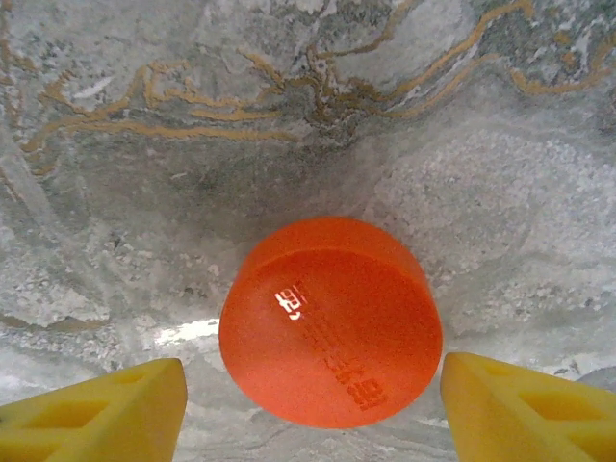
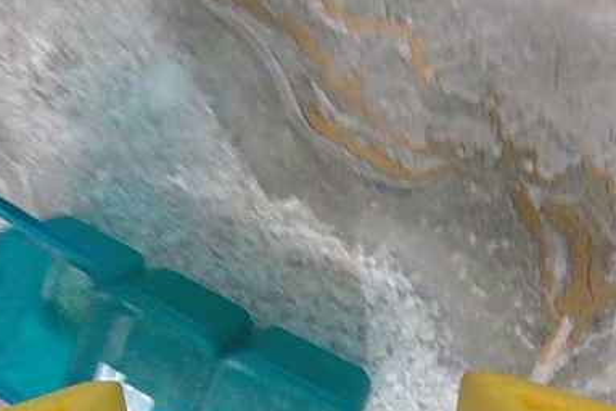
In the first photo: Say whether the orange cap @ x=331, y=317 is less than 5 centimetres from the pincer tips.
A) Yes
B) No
A
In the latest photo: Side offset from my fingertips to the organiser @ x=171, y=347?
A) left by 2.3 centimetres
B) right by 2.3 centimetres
A
